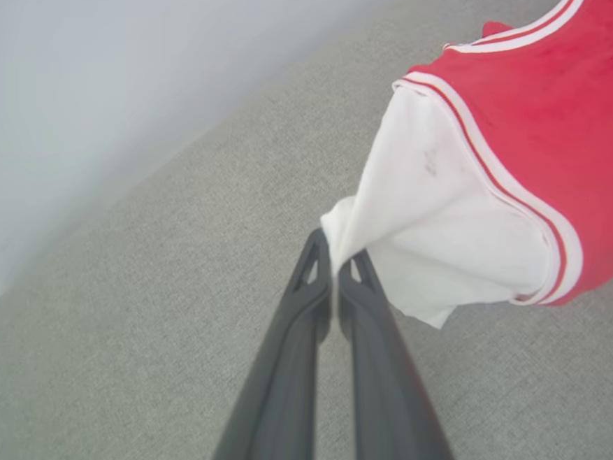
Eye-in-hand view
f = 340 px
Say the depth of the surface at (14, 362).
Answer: about 34 centimeters
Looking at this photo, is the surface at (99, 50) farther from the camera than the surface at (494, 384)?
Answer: yes
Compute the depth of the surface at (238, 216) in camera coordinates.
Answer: about 31 centimeters
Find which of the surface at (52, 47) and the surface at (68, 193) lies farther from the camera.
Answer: the surface at (68, 193)
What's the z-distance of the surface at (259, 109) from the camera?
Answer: about 37 centimeters
